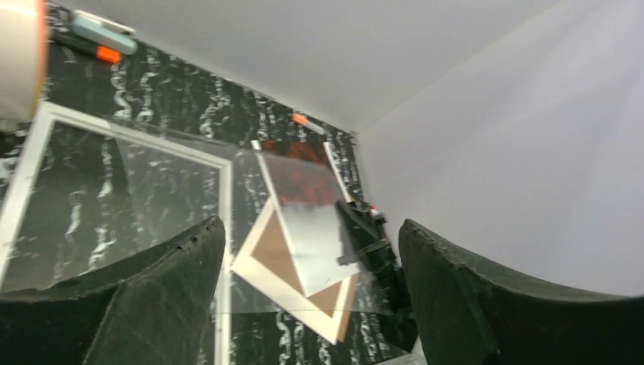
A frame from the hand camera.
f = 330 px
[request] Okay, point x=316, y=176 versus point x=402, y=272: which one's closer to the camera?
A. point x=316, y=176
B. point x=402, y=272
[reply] B.
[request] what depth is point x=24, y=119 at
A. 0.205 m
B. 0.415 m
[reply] B.
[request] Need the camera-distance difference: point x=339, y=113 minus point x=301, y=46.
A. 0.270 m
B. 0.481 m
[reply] A.
